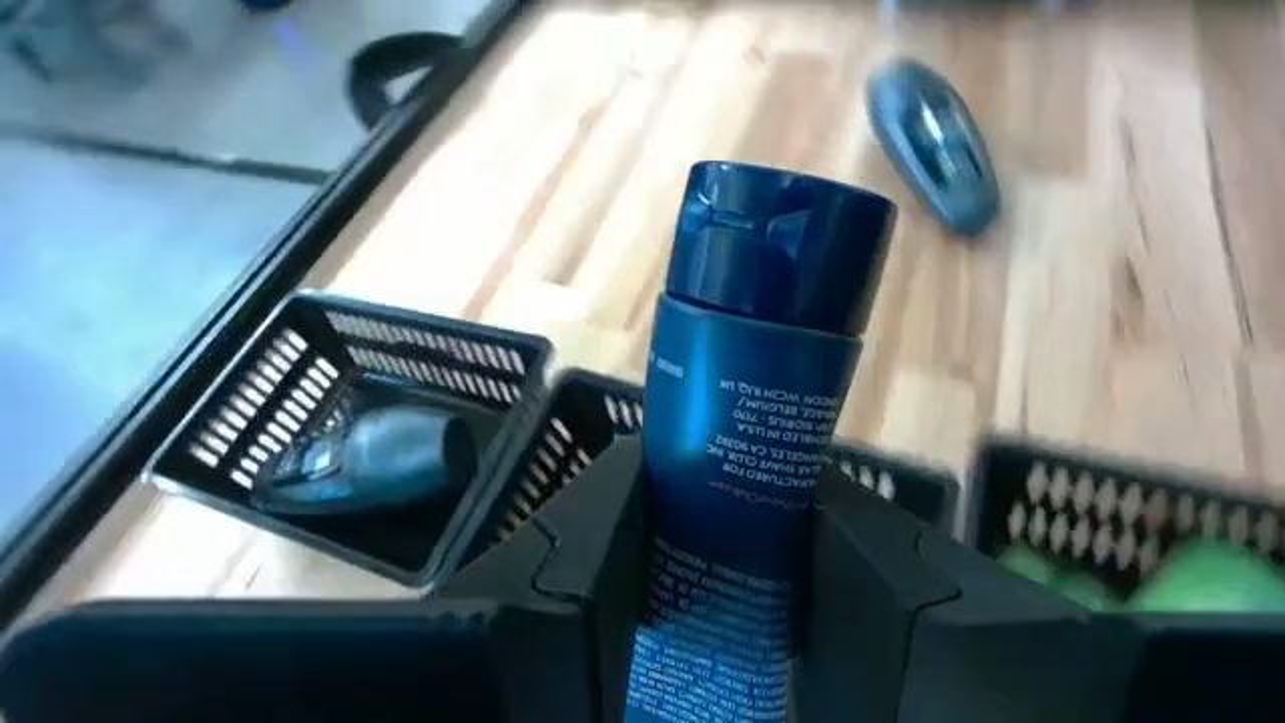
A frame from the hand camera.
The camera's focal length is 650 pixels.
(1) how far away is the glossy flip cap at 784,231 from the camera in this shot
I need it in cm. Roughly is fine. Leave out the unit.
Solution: 8
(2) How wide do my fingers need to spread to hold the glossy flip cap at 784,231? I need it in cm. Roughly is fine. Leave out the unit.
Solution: 2
